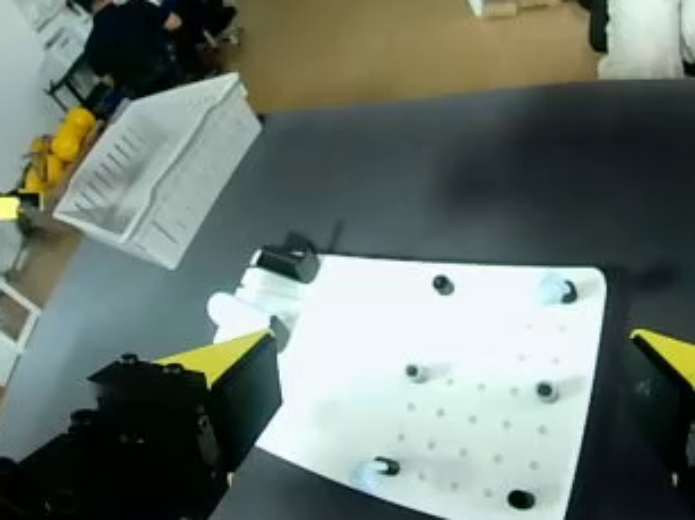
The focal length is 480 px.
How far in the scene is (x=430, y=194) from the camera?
37.2 cm

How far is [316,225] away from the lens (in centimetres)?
42.9

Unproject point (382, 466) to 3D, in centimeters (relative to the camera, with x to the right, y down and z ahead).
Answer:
(1.4, 12.0, 26.1)

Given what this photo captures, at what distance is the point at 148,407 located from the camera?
7.5 centimetres

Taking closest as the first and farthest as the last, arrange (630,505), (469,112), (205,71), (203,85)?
(630,505) < (469,112) < (203,85) < (205,71)

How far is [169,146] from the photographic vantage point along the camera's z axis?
737mm

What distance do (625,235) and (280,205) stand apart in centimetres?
32.4

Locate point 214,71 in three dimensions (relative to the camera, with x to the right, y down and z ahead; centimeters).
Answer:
(-100.1, -127.3, 316.2)

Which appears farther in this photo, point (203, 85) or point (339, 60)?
point (339, 60)

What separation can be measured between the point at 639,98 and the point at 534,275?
17.0 cm

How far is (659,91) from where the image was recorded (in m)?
0.293

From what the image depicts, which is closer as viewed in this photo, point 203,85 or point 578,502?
point 578,502

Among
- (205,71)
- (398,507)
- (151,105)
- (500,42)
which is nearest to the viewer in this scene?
(398,507)

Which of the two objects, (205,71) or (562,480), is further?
(205,71)

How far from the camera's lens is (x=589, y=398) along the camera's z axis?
224 mm

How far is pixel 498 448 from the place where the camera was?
0.238 meters

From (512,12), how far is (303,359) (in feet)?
6.198

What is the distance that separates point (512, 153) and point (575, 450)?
22.7cm

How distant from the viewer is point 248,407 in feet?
0.322

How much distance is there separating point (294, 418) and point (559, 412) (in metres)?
0.177

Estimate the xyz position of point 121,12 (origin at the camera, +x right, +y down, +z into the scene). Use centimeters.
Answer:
(-128.5, -119.8, 211.6)

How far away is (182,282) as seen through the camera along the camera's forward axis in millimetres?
503

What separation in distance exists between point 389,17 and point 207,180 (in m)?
2.087
